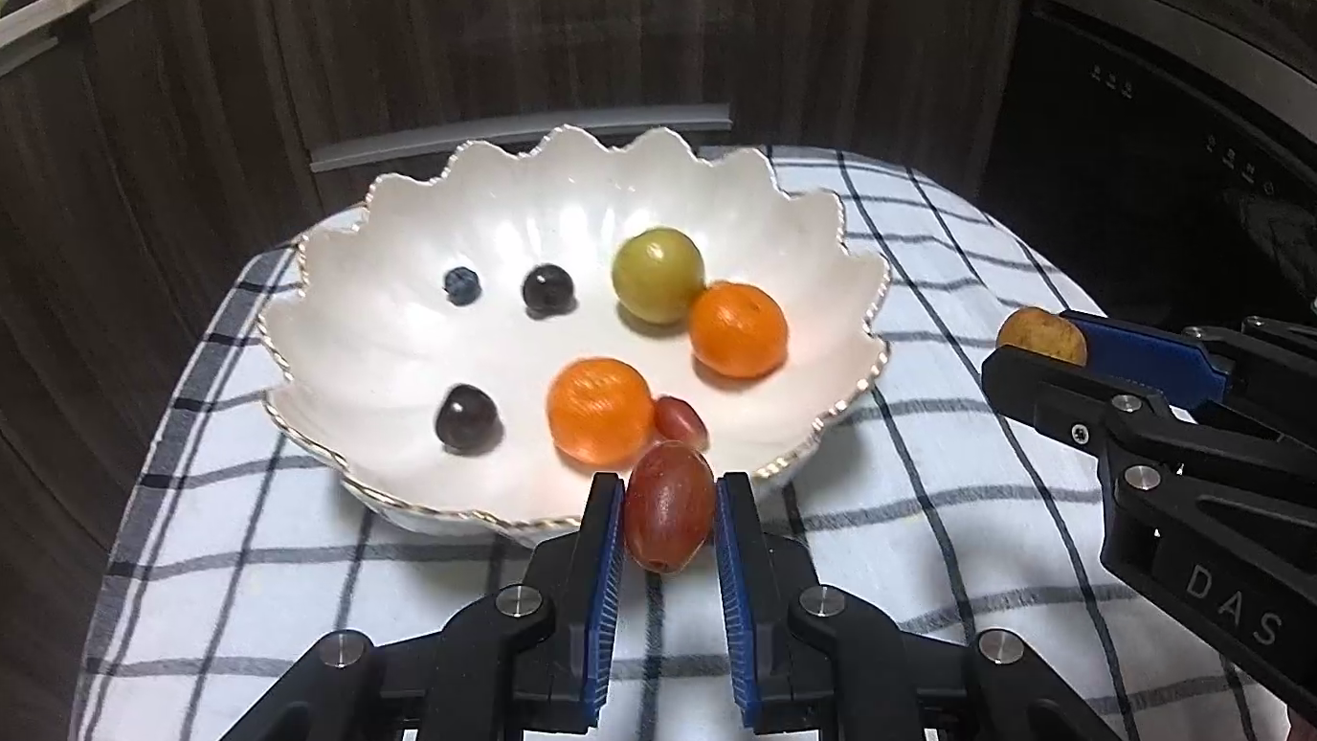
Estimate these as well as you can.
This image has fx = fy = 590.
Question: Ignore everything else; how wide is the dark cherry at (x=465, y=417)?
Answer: Just about 2.6 centimetres.

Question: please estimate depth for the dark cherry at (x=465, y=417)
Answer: I'd estimate 23.7 centimetres.

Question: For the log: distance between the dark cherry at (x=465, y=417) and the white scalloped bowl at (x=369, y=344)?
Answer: Around 8.5 centimetres.

